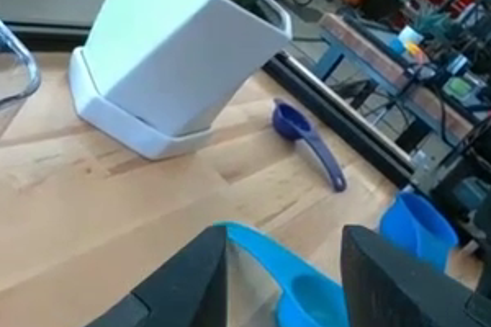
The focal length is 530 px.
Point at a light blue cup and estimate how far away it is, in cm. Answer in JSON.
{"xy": [414, 228], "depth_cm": 52.0}
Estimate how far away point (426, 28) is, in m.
2.11
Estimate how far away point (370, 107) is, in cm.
205.0
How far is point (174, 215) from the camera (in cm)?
38.1
